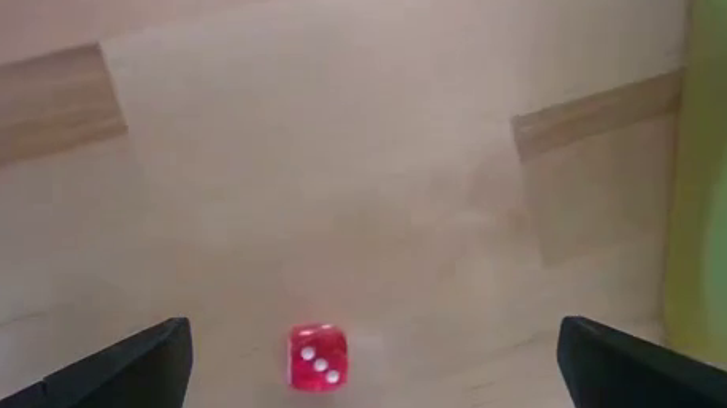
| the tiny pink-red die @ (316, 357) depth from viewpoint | 12 cm. |
